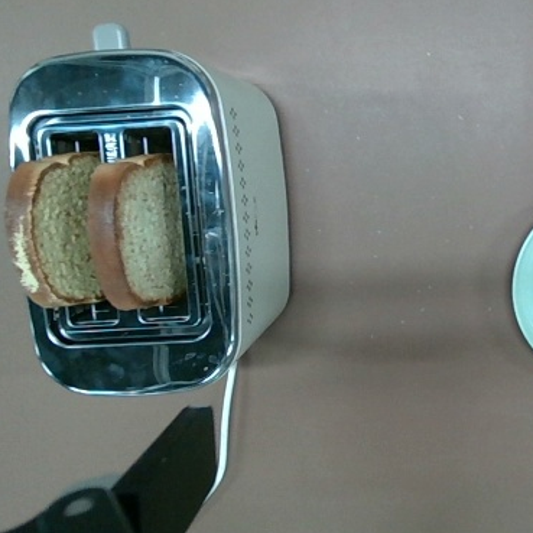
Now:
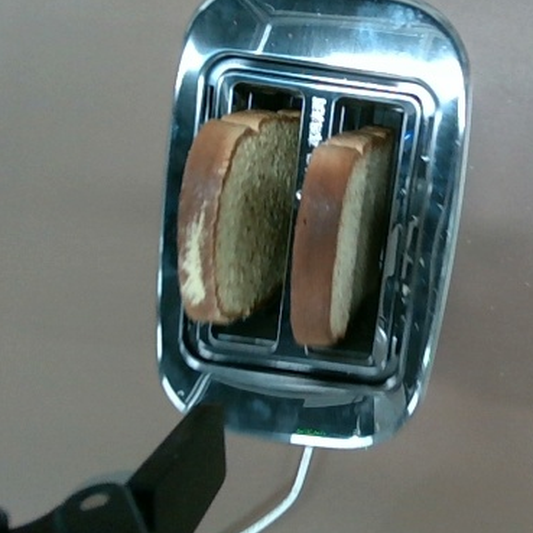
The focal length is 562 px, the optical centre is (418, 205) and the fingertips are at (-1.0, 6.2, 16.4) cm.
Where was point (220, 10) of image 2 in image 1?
[28, 86]
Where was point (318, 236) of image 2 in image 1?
[101, 225]
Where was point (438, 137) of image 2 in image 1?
[198, 144]
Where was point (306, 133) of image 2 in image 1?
[105, 159]
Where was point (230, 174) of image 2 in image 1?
[40, 195]
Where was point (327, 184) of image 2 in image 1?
[103, 188]
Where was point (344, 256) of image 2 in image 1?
[141, 240]
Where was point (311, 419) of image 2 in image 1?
[156, 372]
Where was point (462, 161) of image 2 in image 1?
[226, 158]
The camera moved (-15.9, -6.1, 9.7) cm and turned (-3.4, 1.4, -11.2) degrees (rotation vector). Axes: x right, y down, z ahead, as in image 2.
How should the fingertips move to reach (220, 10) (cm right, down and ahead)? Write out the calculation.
In image 1: (28, 86)
Lens distortion: small
Without the rotation = (28, 86) rotated by (3.4, -1.4, 11.2) degrees = (35, -30)
Shift in x = 35 - 220 = -185 px
Pixels from centre = 35 - 418 = -383 px
Depth = (focal length * move right - pixels from centre * move ahead) / shift = (562 * (-15.9) - (-383) * 9.7) / (-185) = (-8935.8 - (-3715.1)) / (-185) = -5220.7 / (-185) = 28.2 cm
Right of the camera = (x - centre x) * depth / focal length = (220 - 418) * 28.2 / 562 = -9.9 cm
Down from the camera = (y - centre y) * depth / focal length = (10 - 205) * 28.2 / 562 = -9.8 cm
From the fingertips = (right, down, depth) - fingertips = (-9.9, -9.8, 28.2) - (-1.0, 6.2, 16.4) = (-8.9, -16.0, 11.8) cm
If I closed now, would that point be between the fingertips? no
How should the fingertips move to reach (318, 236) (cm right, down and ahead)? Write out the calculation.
In image 1: (101, 225)
Lens distortion: small
Without the rotation = (101, 225) rotated by (3.4, -1.4, 11.2) degrees = (87, 128)
Shift in x = 87 - 318 = -231 px
Pixels from centre = 87 - 418 = -331 px
Depth = (focal length * move right - pixels from centre * move ahead) / shift = (562 * (-15.9) - (-331) * 9.7) / (-231) = (-8935.8 - (-3210.7)) / (-231) = -5725.1 / (-231) = 24.8 cm
Right of the camera = (x - centre x) * depth / focal length = (318 - 418) * 24.8 / 562 = -4.4 cm
Down from the camera = (y - centre y) * depth / focal length = (236 - 205) * 24.8 / 562 = 1.4 cm
From the fingertips = (right, down, depth) - fingertips = (-4.4, 1.4, 24.8) - (-1.0, 6.2, 16.4) = (-3.4, -4.8, 8.4) cm
If I closed now, would that point be between the fingertips? no
